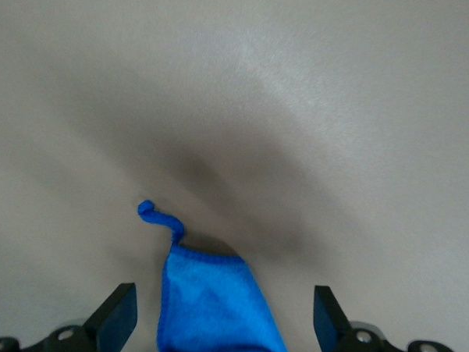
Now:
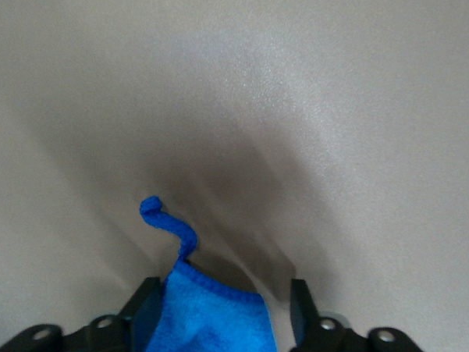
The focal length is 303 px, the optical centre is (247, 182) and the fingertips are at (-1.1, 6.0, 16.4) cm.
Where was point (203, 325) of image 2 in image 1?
[203, 287]
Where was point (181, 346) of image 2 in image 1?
[191, 306]
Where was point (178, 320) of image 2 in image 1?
[183, 288]
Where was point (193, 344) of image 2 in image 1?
[200, 303]
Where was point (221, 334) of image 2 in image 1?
[218, 292]
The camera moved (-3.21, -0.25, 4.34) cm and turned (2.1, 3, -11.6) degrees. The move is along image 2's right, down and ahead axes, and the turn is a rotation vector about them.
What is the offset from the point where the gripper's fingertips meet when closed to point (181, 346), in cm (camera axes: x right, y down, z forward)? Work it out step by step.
Same point in image 1: (191, 306)
Lens distortion: small
Corrected for the turn = (191, 306) rotated by (-2.1, -3, 11.6) degrees = (148, 305)
Parallax in y = 305 - 346 = -41 px
Pixels from centre = 305 - 182 = 123 px
Depth = (focal length · move down - pixels from centre · move ahead) / parallax = (303 · (-0.25) - 123 · 4.34) / (-41) = (-75.75 - 533.82) / (-41) = -609.57 / (-41) = 14.9 cm
Right of the camera = (x - centre x) · depth / focal length = (181 - 247) · 14.9 / 303 = -3.2 cm
Down from the camera = (y - centre y) · depth / focal length = (346 - 182) · 14.9 / 303 = 8.1 cm
From the fingertips = (right, down, depth) - fingertips = (-3.2, 8.1, 14.9) - (-1.1, 6.0, 16.4) = (-2.1, 2.1, -1.5) cm
Is that point where the fingertips would close? no
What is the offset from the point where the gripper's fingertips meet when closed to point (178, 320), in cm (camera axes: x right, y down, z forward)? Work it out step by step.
Same point in image 1: (183, 288)
Lens distortion: small
Corrected for the turn = (183, 288) rotated by (-2.1, -3, 11.6) degrees = (144, 285)
Parallax in y = 285 - 320 = -35 px
Pixels from centre = 285 - 182 = 103 px
Depth = (focal length · move down - pixels from centre · move ahead) / parallax = (303 · (-0.25) - 103 · 4.34) / (-35) = (-75.75 - 447.02) / (-35) = -522.77 / (-35) = 14.9 cm
Right of the camera = (x - centre x) · depth / focal length = (178 - 247) · 14.9 / 303 = -3.4 cm
Down from the camera = (y - centre y) · depth / focal length = (320 - 182) · 14.9 / 303 = 6.8 cm
From the fingertips = (right, down, depth) - fingertips = (-3.4, 6.8, 14.9) - (-1.1, 6.0, 16.4) = (-2.3, 0.8, -1.5) cm
Is that point where the fingertips would close? maybe
